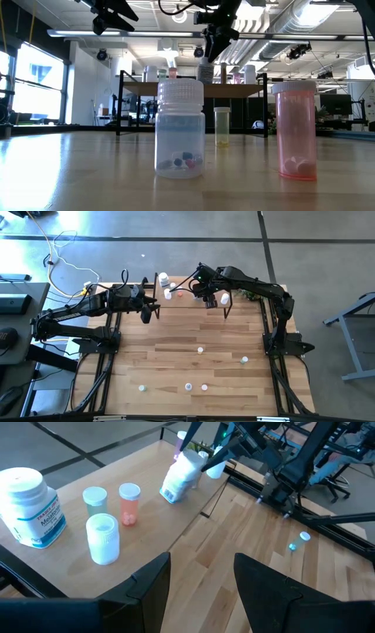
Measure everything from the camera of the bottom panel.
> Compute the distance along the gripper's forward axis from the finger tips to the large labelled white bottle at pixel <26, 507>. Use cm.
It's 8.3 cm.
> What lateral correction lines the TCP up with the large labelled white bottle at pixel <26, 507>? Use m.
About 0.169 m left, I think.
